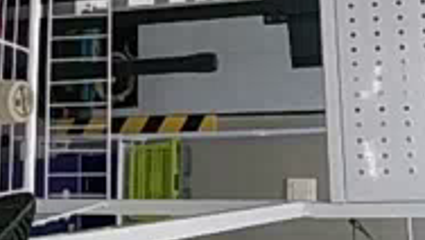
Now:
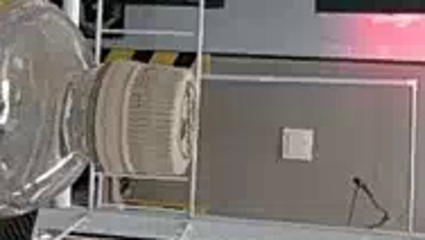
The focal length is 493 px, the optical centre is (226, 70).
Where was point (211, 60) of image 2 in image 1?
[217, 119]
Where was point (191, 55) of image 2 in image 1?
[199, 117]
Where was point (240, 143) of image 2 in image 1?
[248, 196]
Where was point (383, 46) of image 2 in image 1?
hidden
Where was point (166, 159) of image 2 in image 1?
[8, 109]
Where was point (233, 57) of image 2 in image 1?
[238, 116]
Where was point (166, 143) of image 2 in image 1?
[7, 103]
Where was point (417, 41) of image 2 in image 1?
hidden
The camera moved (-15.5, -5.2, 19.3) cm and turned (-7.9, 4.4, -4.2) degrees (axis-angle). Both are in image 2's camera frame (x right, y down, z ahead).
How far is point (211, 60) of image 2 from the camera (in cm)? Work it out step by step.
In image 1: (217, 119)
Lens distortion: small
With the camera's turn undone = (217, 119) rotated by (7.9, -4.4, 4.2) degrees = (178, 49)
Parallax in x = 178 - 211 = -33 px
Pixels from centre = 178 - 226 = -48 px
Depth = (focal length × move right - pixels from centre × move ahead) / parallax = (493 × (-15.5) - (-48) × 19.3) / (-33) = (-7641.5 - (-926.4)) / (-33) = -6715.1 / (-33) = 203.5 cm
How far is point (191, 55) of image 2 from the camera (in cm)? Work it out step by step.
In image 1: (199, 117)
Lens distortion: small
With the camera's turn undone = (199, 117) rotated by (7.9, -4.4, 4.2) degrees = (160, 45)
Parallax in x = 160 - 191 = -31 px
Pixels from centre = 160 - 226 = -66 px
Depth = (focal length × move right - pixels from centre × move ahead) / parallax = (493 × (-15.5) - (-66) × 19.3) / (-31) = (-7641.5 - (-1273.8)) / (-31) = -6367.7 / (-31) = 205.4 cm
